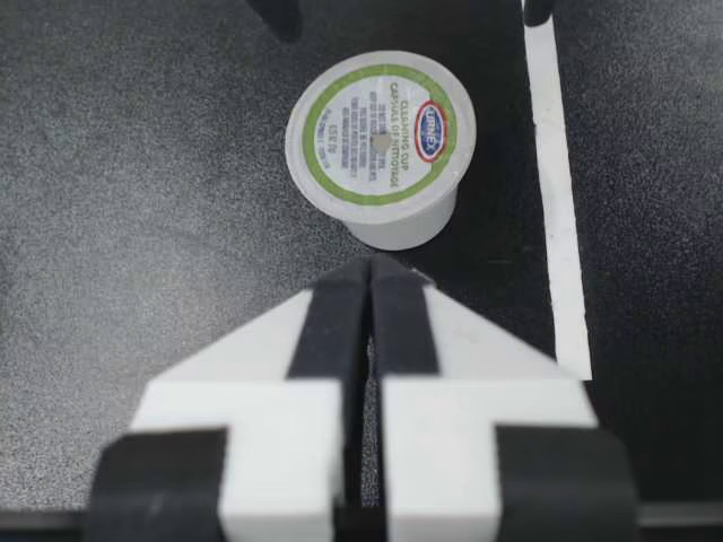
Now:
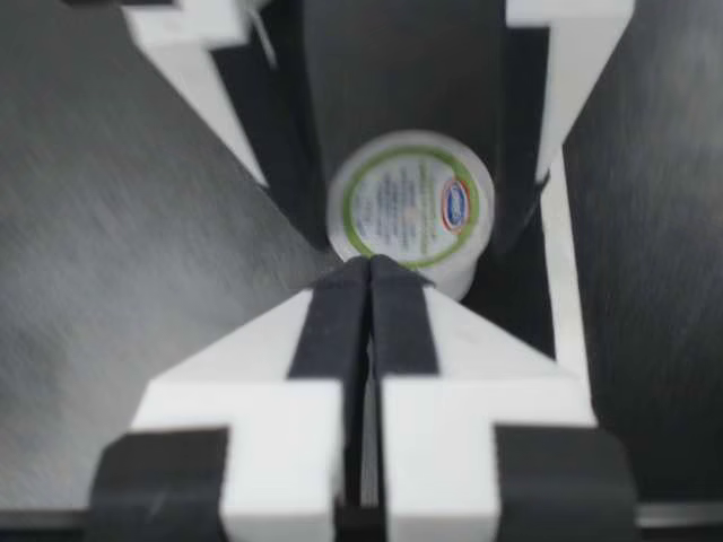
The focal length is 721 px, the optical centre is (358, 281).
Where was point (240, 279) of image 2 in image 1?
[202, 195]
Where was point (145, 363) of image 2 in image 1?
[102, 289]
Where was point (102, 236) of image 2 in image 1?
[51, 152]
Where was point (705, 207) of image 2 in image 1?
[713, 102]
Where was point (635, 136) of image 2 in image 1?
[637, 24]
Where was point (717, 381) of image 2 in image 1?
out of view
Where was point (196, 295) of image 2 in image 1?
[155, 214]
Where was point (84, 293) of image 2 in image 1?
[34, 215]
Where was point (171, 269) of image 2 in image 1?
[127, 186]
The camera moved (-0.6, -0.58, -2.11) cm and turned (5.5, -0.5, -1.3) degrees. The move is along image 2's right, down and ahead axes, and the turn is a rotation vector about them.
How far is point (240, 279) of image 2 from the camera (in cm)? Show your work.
Match in image 1: (202, 195)
Lens distortion: small
With the camera's turn undone = (202, 195) rotated by (-5.5, 0.5, 1.3) degrees = (211, 261)
Shift in x = 211 - 240 = -29 px
Pixels from centre = 211 - 358 = -147 px
Depth = (focal length × move right - pixels from centre × move ahead) / shift = (721 × (-0.6) - (-147) × (-2.11)) / (-29) = (-432.6 - 310.17) / (-29) = -742.77 / (-29) = 25.6 cm
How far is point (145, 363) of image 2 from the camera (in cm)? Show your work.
Match in image 1: (102, 289)
Lens distortion: small
With the camera's turn undone = (102, 289) rotated by (-5.5, 0.5, 1.3) degrees = (107, 353)
Shift in x = 107 - 145 = -38 px
Pixels from centre = 107 - 358 = -251 px
Depth = (focal length × move right - pixels from centre × move ahead) / shift = (721 × (-0.6) - (-251) × (-2.11)) / (-38) = (-432.6 - 529.61) / (-38) = -962.21 / (-38) = 25.3 cm
